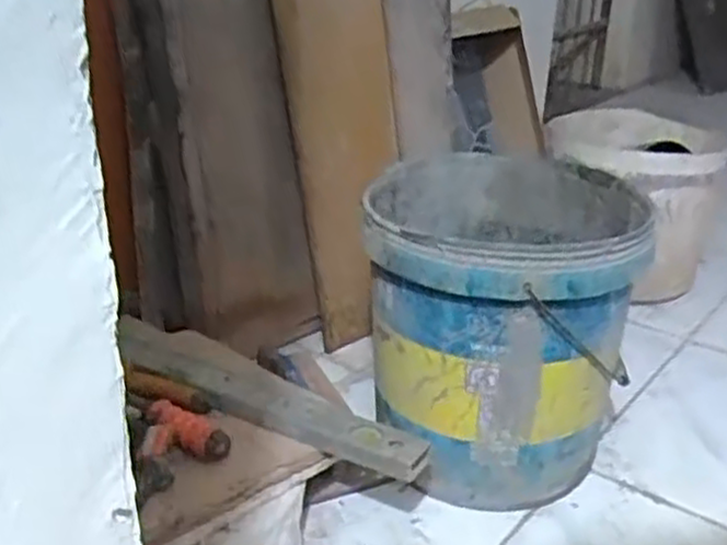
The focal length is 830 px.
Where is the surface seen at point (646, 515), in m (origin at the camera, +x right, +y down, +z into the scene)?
(0.304, 0.262, 0.895)

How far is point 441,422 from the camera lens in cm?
86.1

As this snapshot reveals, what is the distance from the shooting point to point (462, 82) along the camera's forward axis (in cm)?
144.6

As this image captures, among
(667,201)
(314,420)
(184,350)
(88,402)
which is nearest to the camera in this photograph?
(88,402)

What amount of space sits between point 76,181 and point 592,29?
7.639 ft

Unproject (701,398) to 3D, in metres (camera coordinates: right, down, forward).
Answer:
(0.440, 0.165, 1.083)

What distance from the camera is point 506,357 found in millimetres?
801

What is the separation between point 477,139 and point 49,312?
1.400 meters

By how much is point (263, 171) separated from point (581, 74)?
152.7cm

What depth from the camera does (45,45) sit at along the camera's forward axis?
26.8 cm

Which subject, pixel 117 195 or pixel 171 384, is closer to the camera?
pixel 171 384

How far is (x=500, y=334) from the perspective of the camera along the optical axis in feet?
2.582

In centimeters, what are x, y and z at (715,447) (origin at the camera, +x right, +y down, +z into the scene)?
(42.4, 21.0, 100.1)

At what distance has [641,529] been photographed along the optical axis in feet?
2.877

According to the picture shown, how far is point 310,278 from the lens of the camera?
1.327 meters

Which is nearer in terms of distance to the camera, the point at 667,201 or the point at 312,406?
the point at 312,406

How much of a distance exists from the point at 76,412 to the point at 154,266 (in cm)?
86.7

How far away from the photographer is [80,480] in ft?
1.047

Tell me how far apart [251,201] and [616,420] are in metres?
0.573

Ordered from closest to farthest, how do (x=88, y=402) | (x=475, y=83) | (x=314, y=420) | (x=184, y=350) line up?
1. (x=88, y=402)
2. (x=314, y=420)
3. (x=184, y=350)
4. (x=475, y=83)

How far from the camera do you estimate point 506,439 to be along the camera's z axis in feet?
2.766

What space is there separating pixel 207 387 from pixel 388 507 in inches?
9.20

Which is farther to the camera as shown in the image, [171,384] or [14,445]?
[171,384]
